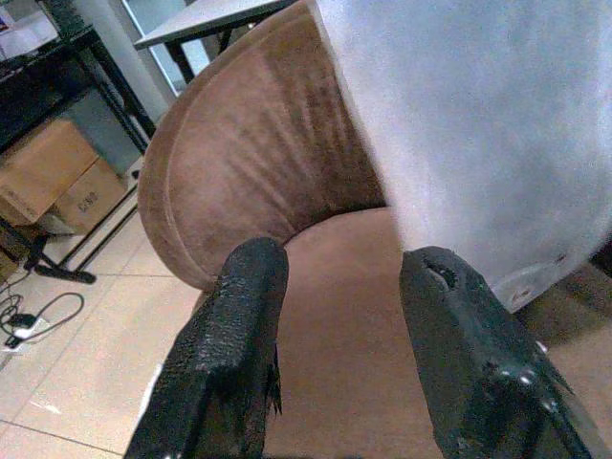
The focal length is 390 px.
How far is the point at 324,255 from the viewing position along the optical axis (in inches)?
27.18

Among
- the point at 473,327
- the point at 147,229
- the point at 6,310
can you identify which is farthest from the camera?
the point at 6,310

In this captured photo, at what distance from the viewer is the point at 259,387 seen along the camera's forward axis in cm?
6.7

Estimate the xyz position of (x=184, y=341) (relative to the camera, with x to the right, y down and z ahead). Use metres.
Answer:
(-0.021, 0.018, 0.063)

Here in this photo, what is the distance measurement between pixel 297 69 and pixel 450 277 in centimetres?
64.9

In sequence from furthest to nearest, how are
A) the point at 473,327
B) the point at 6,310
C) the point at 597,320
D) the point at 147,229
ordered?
1. the point at 6,310
2. the point at 147,229
3. the point at 597,320
4. the point at 473,327

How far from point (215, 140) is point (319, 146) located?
18.2 cm

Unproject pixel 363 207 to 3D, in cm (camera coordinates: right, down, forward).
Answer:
(10.4, -4.2, 75.9)

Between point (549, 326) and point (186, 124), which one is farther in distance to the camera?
point (186, 124)

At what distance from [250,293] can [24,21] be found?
6.469 ft

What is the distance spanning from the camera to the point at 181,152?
2.084 feet

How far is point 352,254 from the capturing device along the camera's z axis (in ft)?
2.190

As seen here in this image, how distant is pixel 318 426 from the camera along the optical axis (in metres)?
0.474

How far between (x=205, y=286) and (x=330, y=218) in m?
0.271

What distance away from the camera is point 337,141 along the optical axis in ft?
2.259

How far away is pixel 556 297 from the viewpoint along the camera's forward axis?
50.1 cm

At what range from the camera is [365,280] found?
60.8 centimetres

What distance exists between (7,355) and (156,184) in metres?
1.230

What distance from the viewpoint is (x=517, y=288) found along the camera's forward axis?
36.0 cm

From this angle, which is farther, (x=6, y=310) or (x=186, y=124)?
(x=6, y=310)

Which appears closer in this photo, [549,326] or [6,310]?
[549,326]

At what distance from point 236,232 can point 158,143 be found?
0.199 meters

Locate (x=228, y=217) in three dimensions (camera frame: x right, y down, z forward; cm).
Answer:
(-14.0, -1.9, 66.7)
